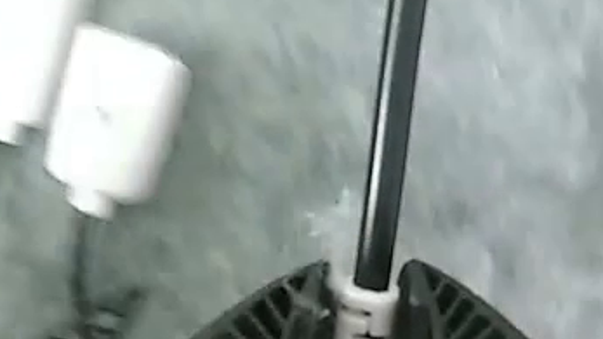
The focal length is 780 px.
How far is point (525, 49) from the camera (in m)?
0.265
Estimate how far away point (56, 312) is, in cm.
27.3
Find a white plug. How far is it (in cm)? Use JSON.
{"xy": [124, 87], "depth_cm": 25.6}
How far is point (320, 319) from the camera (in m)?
0.117
